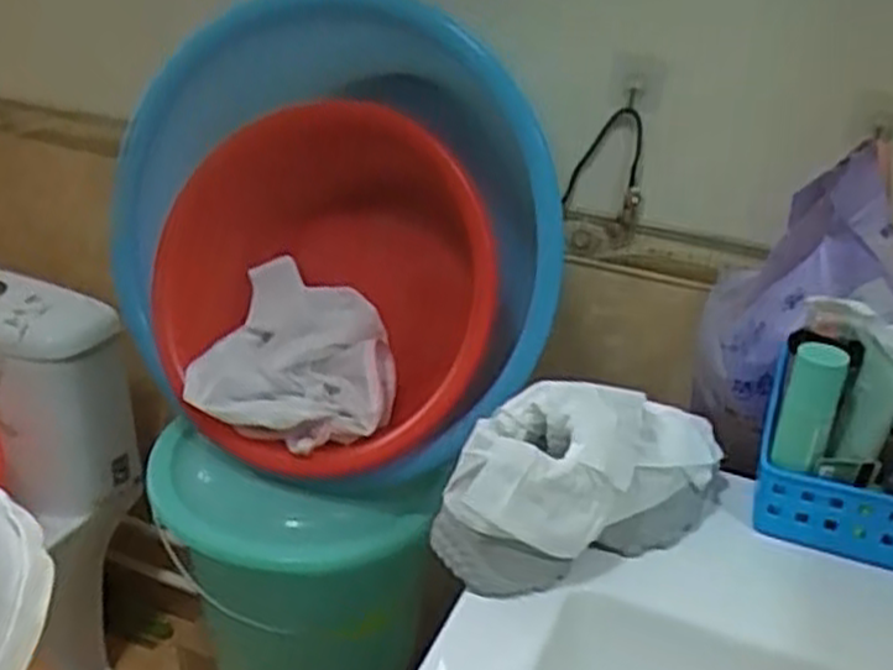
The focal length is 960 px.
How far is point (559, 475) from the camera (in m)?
0.76
